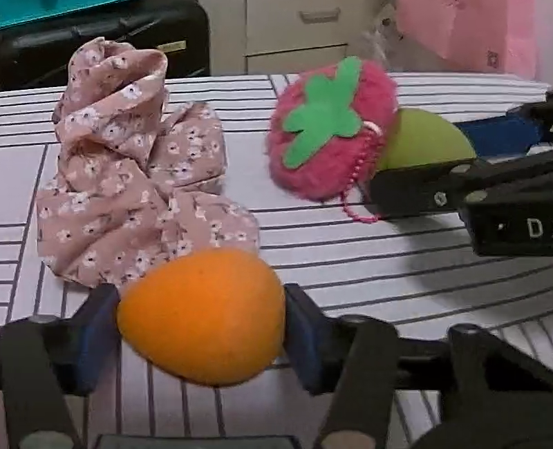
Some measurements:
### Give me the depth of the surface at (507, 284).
The camera is separated from the surface at (507, 284) by 19.6 cm.

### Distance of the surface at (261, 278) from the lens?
The camera's distance to the surface at (261, 278) comes out to 14.3 cm.

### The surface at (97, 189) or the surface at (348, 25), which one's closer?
When the surface at (348, 25) and the surface at (97, 189) are compared by distance to the camera, the closer is the surface at (97, 189).

